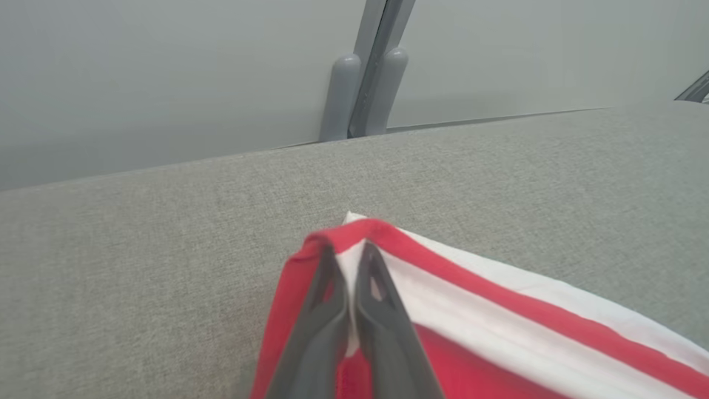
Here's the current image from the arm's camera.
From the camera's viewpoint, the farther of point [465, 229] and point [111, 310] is point [465, 229].
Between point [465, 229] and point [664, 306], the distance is 13.2cm.
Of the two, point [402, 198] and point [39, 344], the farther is point [402, 198].
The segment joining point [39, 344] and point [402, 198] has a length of 18.0cm.
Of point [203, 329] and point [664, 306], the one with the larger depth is point [664, 306].
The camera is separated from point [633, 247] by 23.3cm.
